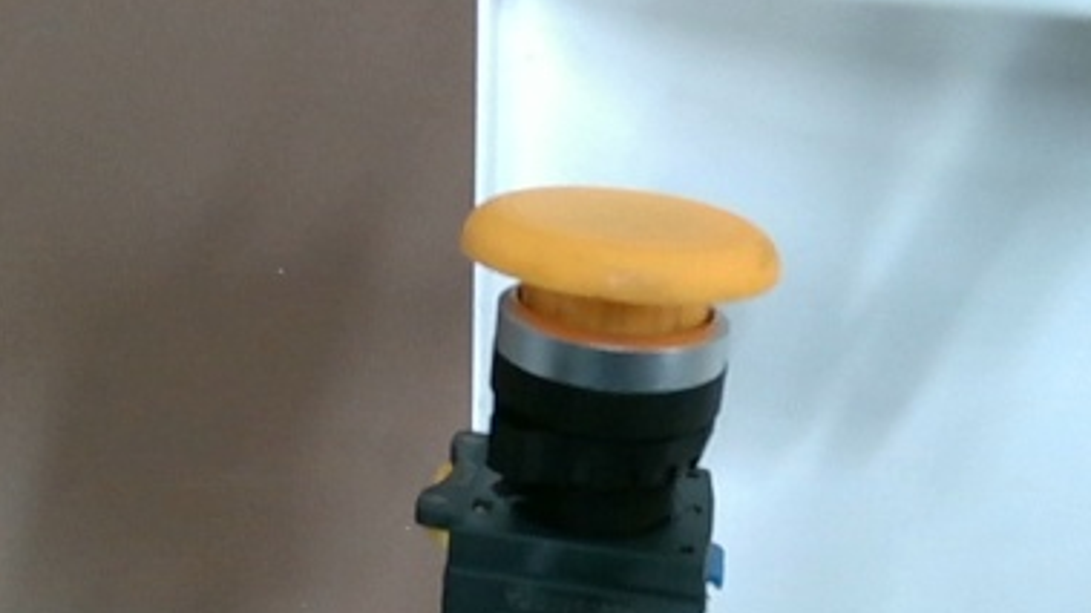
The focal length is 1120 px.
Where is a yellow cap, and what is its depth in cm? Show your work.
Location: (614, 263)
Edges: (464, 248), (776, 279)
Size in the image = √((776 - 464)² + (279 - 248)²) = 314 px
True size ≈ 3.9 cm
Distance = focal length × true size / size in the image = 1120 × 3.9 / 314 = 13.9 cm
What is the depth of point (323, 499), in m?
0.451
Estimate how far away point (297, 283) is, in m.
0.421
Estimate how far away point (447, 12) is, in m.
0.389
